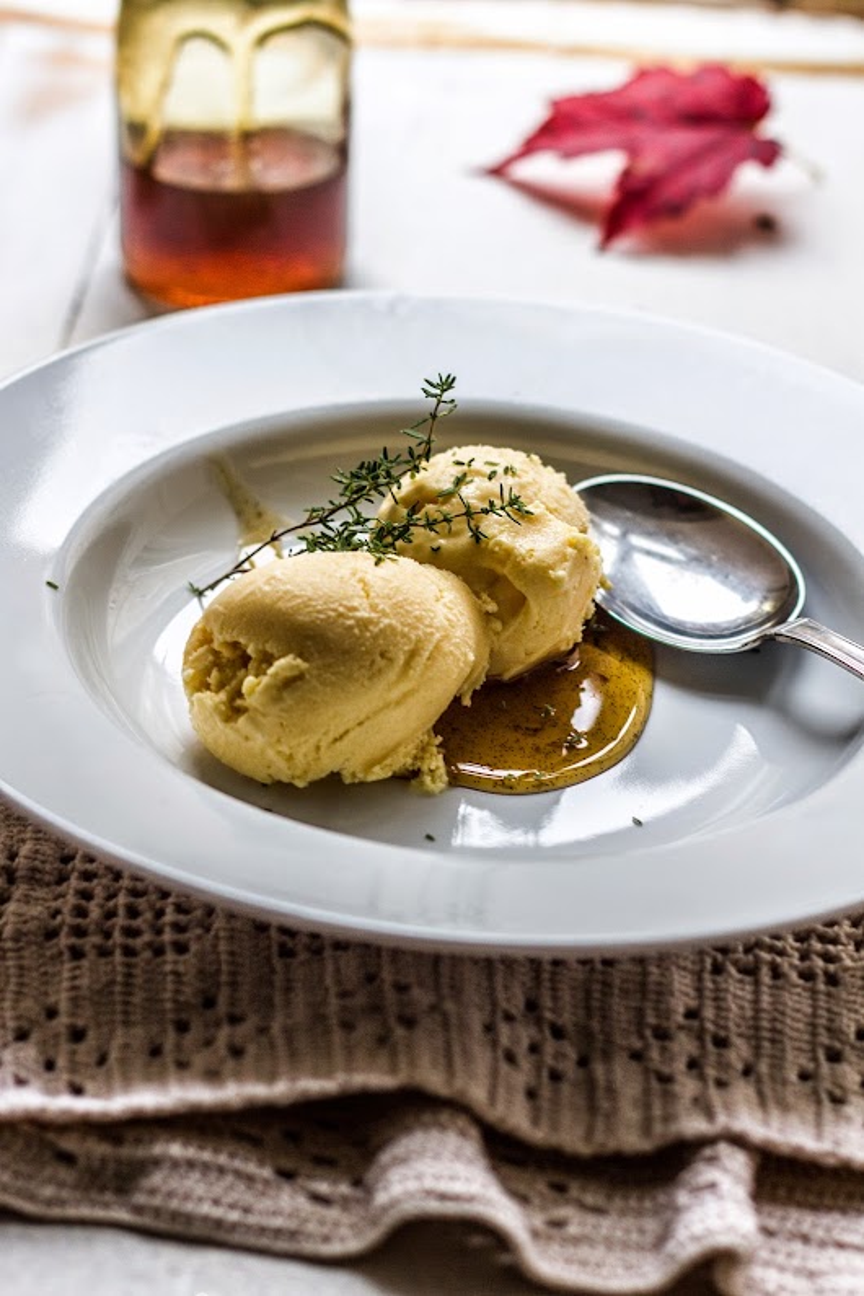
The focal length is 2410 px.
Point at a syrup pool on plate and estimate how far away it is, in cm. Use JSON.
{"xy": [555, 718], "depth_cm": 55.2}
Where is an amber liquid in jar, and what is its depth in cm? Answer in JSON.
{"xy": [233, 216], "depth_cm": 69.0}
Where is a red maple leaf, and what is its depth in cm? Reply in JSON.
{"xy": [661, 139], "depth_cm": 81.0}
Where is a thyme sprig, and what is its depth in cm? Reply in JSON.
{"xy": [375, 488], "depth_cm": 55.3}
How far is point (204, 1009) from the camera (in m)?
0.474
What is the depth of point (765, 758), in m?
0.542
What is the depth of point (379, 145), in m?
0.868
